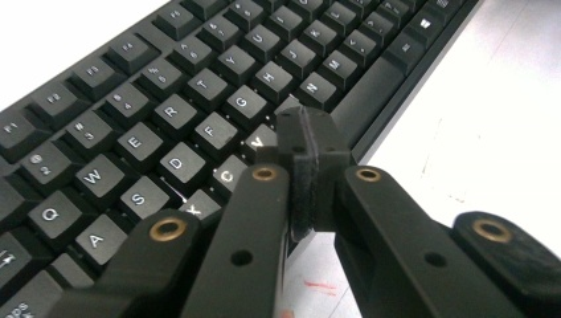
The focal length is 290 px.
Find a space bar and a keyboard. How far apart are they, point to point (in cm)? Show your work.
Space bar: pixel (355, 113), depth ≈ 13.2 cm
Keyboard: pixel (131, 139), depth ≈ 11.4 cm
Gap in the image plane ≈ 9.4 cm
Depth gap = 13.2 − 11.4 = 1.8 cm
Total distance = √(gap in the image plane² + depth gap²) = √(9.4² + 1.8²) = 9.6 cm
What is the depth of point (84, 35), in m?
0.160
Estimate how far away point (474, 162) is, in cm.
14.7
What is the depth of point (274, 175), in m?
0.078
